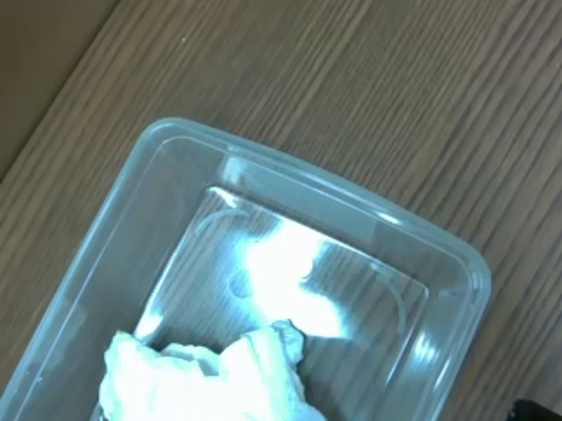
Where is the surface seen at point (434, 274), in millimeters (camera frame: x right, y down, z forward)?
(81, 35, 311)

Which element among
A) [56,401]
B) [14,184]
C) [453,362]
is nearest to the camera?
[453,362]

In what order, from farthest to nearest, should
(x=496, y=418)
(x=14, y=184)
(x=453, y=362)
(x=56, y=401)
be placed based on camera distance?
(x=14, y=184)
(x=496, y=418)
(x=56, y=401)
(x=453, y=362)

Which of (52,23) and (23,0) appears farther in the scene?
(52,23)

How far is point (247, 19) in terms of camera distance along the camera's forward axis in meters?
0.405

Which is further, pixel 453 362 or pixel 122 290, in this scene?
pixel 122 290

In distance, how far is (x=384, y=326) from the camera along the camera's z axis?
1.153 feet

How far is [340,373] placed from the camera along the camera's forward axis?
349mm

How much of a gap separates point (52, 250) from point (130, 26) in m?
0.176

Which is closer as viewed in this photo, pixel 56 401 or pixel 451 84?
pixel 56 401

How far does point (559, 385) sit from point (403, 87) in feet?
0.666

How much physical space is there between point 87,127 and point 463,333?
29.3 cm

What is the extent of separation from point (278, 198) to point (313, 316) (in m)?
0.078

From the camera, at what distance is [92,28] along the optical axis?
0.414m

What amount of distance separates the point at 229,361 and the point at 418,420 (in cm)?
11.6

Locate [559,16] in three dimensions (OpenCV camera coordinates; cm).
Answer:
(17.6, -12.4, 37.8)

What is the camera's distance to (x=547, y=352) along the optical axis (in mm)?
338

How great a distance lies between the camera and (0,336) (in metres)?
0.380

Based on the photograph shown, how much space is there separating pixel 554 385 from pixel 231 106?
264 millimetres

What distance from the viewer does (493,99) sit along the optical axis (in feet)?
1.221

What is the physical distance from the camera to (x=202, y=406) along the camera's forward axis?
317mm

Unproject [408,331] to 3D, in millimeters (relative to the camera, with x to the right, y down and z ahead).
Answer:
(76, 74, 348)

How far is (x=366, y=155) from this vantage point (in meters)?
0.374
